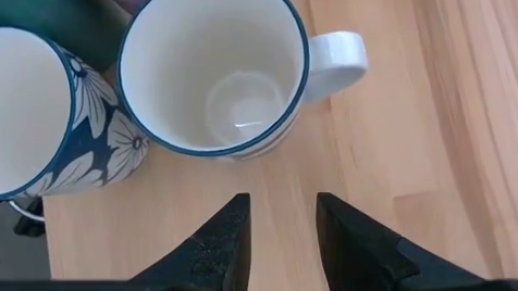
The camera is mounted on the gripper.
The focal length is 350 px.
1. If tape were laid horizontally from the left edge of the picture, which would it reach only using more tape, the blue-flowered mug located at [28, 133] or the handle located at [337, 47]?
The handle.
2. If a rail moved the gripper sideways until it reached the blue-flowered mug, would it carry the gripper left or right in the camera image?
Left.
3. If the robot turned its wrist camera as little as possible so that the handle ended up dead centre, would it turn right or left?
Right.
